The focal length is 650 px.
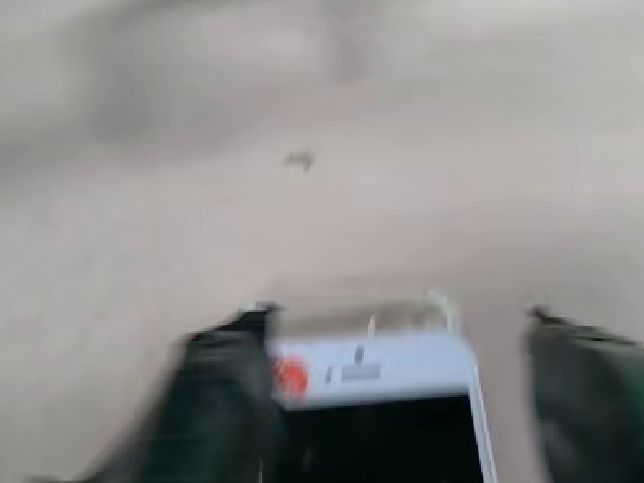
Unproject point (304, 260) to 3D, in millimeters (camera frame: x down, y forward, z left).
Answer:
(5, 172, 5)

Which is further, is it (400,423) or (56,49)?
(56,49)

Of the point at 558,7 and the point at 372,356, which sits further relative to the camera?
the point at 558,7

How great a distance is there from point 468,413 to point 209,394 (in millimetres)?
93

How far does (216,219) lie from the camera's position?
18.0cm

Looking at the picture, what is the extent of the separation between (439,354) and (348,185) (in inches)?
2.20

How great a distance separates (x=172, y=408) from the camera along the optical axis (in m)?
0.068

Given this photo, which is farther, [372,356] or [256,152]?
[256,152]

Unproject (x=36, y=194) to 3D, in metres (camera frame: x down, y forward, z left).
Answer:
(-0.013, 0.185, 0.081)

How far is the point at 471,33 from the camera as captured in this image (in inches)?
8.25

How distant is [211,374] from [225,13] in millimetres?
170

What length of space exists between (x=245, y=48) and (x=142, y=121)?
41 mm

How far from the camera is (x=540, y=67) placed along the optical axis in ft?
0.661

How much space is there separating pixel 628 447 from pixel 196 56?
0.588ft

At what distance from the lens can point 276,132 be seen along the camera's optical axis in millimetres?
194

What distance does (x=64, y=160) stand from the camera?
0.626 ft

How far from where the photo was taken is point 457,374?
15.3cm

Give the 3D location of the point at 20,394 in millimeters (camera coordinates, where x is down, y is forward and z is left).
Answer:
(38, 156, 74)

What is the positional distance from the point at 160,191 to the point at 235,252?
0.030 m

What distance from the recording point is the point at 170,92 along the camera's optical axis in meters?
0.202

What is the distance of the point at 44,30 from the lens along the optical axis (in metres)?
0.216
